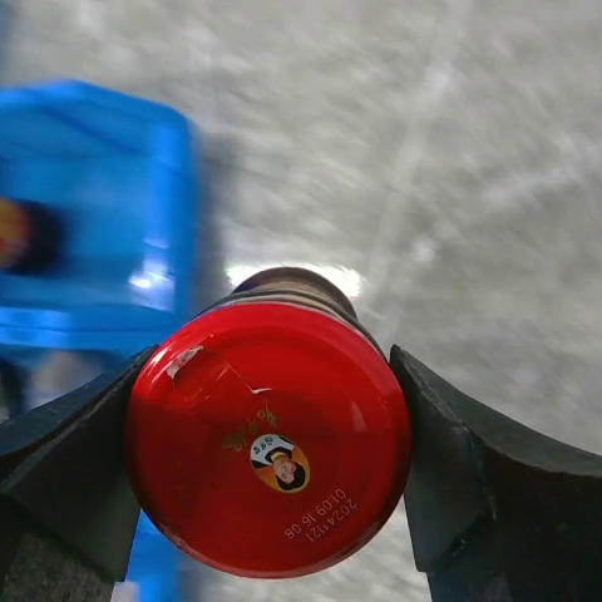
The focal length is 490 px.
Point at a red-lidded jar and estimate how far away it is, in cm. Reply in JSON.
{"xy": [270, 420], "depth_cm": 10.9}
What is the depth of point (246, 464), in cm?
11.1
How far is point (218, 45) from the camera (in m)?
0.388
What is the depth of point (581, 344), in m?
0.307
